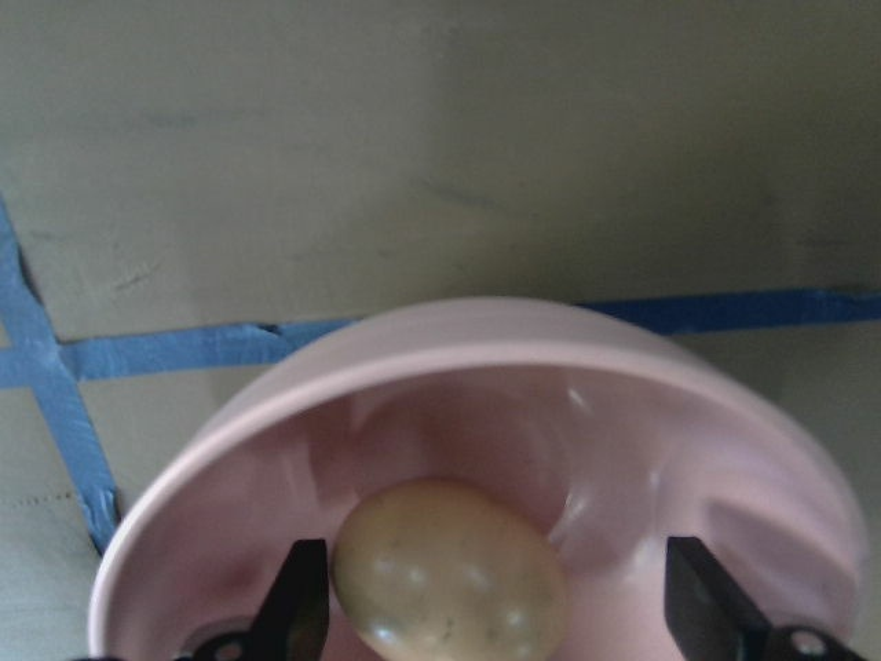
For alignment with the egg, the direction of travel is left.
